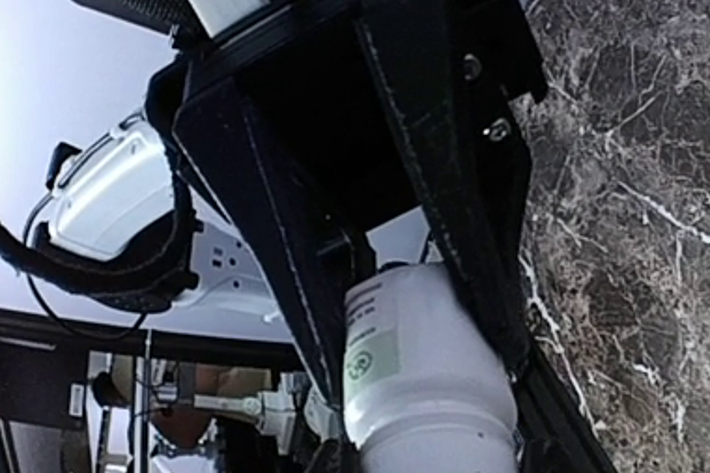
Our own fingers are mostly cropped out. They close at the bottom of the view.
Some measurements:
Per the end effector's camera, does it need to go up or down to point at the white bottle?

Shift up.

